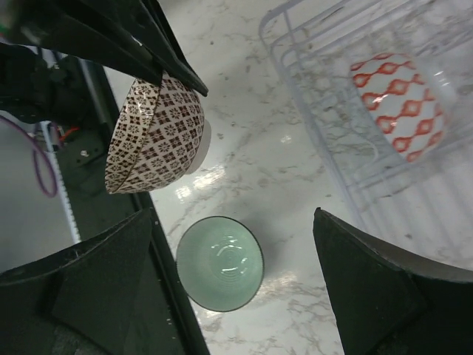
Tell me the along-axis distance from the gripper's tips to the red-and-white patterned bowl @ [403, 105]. Roughly 11.5 centimeters.
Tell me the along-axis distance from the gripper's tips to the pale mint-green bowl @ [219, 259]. Roughly 8.6 centimeters.
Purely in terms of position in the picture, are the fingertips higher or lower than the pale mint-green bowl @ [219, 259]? In the picture, the fingertips appear higher than the pale mint-green bowl @ [219, 259].
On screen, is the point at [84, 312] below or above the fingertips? The point at [84, 312] appears below the fingertips in the camera image.
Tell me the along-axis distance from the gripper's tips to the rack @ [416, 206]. Roughly 11.1 centimeters.
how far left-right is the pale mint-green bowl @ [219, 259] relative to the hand 1.9 centimeters to the left, approximately.
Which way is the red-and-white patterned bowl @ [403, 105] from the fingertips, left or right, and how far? 14.0 centimeters to the right.
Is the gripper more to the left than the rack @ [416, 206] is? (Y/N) Y
